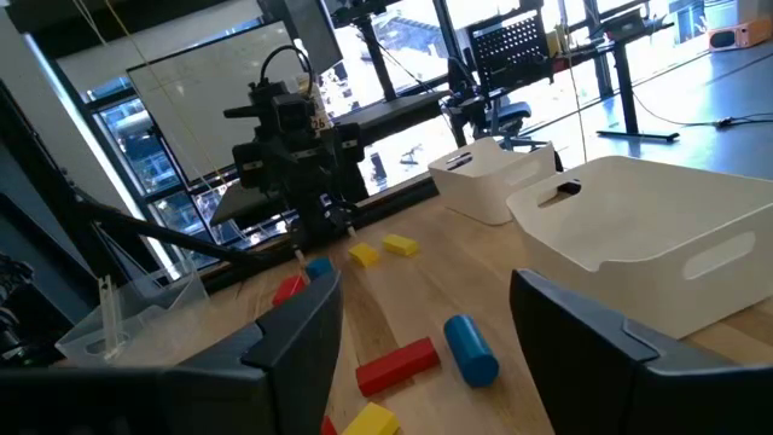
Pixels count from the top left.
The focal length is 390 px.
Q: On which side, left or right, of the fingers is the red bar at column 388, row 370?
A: Going by the photo, left.
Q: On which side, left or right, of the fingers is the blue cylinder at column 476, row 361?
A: Going by the photo, right.
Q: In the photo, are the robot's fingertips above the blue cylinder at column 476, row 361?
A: Yes.
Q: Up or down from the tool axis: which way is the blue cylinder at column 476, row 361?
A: Move down.
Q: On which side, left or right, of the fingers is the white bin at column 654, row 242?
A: Going by the photo, right.
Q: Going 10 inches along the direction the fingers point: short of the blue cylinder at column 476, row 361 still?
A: No.
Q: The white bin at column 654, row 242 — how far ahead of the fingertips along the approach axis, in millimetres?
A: I'd say 272 millimetres.
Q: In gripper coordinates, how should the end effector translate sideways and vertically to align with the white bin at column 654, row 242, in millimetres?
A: The gripper should go 256 millimetres to the right and 108 millimetres down.
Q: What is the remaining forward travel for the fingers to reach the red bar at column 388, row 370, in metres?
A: Approx. 0.185 metres.
